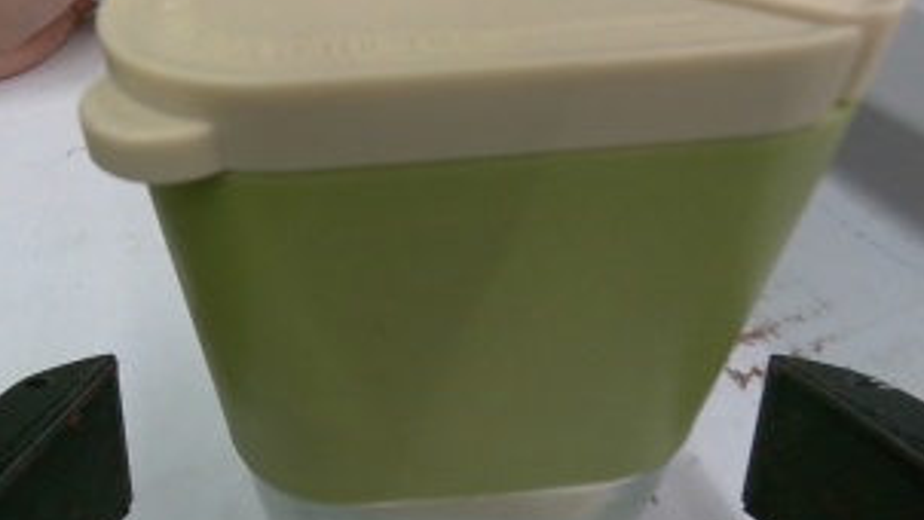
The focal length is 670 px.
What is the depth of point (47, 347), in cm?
19.8
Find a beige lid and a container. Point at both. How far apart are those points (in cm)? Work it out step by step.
Beige lid: pixel (279, 74), depth ≈ 4.2 cm
Container: pixel (478, 169), depth ≈ 4.7 cm
Difference in the image plane ≈ 1.4 cm
Depth difference = 4.7 - 4.2 = 0.5 cm
Distance = √(difference in the image plane² + depth difference²) = √(1.4² + 0.5²) = 1.5 cm
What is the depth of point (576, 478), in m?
0.078
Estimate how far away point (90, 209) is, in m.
0.242
